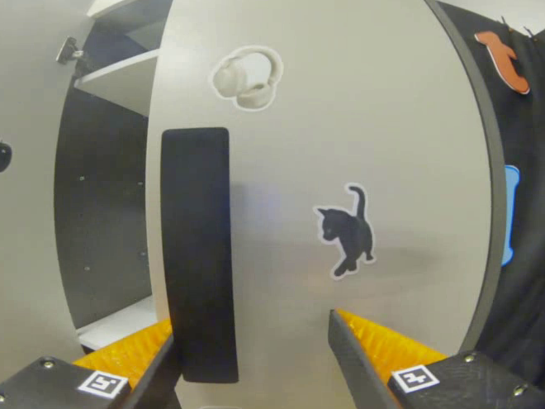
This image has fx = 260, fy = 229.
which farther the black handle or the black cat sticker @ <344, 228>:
The black cat sticker
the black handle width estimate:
30 mm
